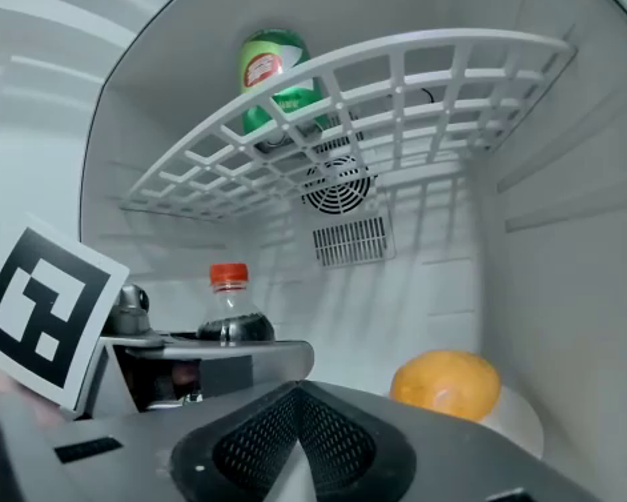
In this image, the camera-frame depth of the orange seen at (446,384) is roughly 10.3 centimeters.
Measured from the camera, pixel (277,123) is 11.7 centimeters away.
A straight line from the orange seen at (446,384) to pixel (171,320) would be 26.2 centimeters long.
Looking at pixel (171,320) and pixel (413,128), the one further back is pixel (413,128).
